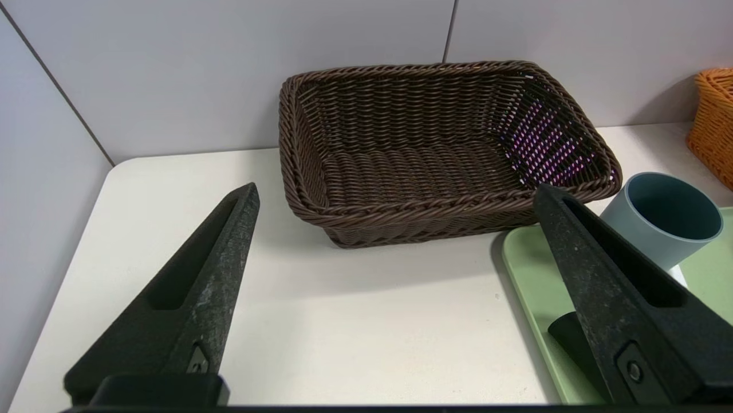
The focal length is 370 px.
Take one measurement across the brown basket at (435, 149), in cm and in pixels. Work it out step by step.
Actual span ~ 29.9 cm
Edge pixels: (281, 164), (599, 134)
Apparent span = sqrt((599 - 281)**2 + (164 - 134)**2) = 319 px
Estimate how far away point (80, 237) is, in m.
0.392
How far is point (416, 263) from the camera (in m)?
0.370
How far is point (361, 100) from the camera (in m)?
0.413
